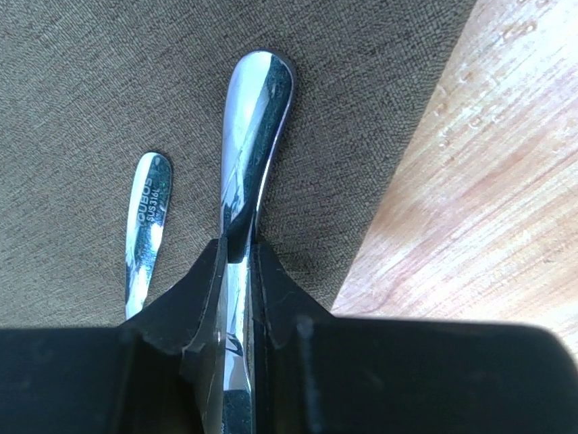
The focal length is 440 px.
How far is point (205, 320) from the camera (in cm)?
8.7
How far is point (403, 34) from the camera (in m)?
0.107
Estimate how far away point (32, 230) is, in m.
0.182
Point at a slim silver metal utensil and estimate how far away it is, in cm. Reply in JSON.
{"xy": [151, 182], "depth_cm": 14.8}
